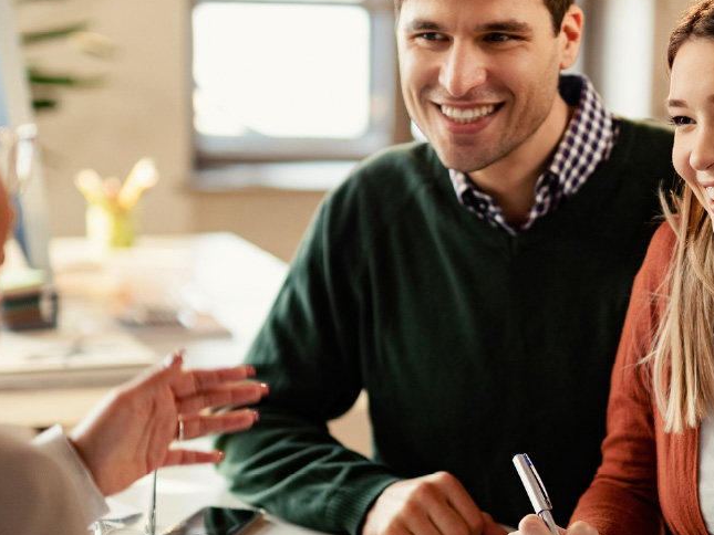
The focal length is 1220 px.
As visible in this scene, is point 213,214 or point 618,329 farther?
point 213,214

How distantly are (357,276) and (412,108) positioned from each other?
0.25 meters

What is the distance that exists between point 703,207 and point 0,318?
160 centimetres

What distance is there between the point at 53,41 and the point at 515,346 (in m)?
3.28

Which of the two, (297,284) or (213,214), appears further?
(213,214)

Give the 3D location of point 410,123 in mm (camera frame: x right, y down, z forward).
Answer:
(215, -583, 4906)

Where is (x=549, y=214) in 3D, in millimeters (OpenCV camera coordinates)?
(261, -71, 1634)

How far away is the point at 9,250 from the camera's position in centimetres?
320

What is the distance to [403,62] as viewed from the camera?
1.68m

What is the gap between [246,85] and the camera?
16.2ft

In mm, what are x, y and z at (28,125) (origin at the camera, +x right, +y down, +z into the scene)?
(-636, -277, 2419)

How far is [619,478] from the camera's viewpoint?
4.64ft

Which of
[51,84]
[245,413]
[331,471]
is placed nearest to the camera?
[245,413]

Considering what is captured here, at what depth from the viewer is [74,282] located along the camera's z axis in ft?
9.94

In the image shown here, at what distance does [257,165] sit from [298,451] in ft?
11.6

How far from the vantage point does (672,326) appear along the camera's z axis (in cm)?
137

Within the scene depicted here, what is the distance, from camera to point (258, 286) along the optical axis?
3015 millimetres

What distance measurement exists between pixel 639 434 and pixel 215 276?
1851mm

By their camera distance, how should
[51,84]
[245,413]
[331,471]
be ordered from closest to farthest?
[245,413]
[331,471]
[51,84]

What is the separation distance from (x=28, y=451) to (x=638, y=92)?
4408 mm

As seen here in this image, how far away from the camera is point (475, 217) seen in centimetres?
167

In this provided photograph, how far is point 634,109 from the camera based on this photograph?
4850mm

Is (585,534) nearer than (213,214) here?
Yes
